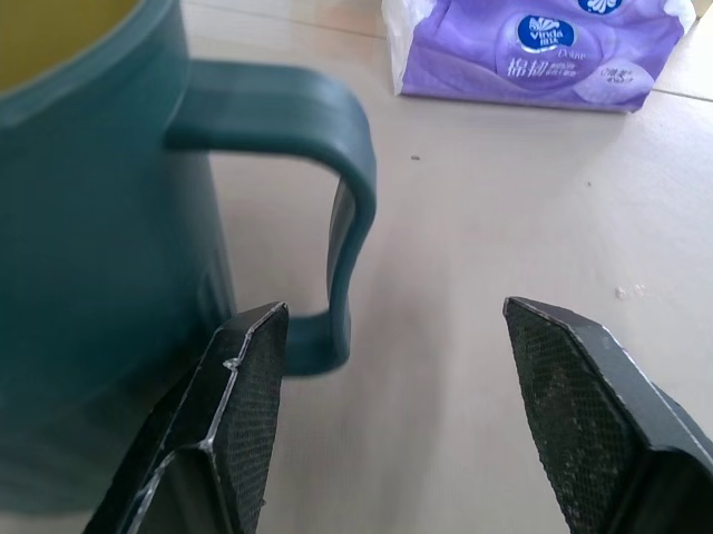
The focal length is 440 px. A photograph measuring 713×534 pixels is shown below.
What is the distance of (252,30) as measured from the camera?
253mm

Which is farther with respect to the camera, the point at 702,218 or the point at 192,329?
the point at 702,218

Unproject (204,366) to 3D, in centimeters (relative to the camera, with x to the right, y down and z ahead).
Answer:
(-2.3, 1.6, 6.9)

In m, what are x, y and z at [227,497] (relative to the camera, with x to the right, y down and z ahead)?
(-0.017, 0.032, 0.061)

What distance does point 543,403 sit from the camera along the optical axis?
0.269 feet

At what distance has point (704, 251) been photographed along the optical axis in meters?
0.165

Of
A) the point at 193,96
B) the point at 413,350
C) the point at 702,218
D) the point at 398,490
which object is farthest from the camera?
the point at 702,218

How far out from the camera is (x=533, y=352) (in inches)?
3.45

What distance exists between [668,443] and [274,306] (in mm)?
68

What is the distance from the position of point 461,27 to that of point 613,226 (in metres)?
0.107

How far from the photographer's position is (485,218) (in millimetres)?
168

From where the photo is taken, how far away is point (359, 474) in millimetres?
106

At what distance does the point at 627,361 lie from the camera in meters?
0.068

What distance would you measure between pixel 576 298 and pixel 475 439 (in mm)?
64

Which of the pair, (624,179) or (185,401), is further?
(624,179)

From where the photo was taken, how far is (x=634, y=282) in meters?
0.153

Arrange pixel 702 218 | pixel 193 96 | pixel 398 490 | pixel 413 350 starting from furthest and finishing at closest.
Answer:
pixel 702 218 > pixel 413 350 > pixel 398 490 > pixel 193 96

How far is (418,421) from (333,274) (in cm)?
5.6

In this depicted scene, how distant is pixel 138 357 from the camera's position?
0.229ft

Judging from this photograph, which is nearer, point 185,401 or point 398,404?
point 185,401

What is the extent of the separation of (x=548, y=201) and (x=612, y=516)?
139 millimetres

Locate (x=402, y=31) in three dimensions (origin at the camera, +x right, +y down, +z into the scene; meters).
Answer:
(0.024, -0.108, 0.199)

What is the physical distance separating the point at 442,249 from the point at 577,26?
130mm
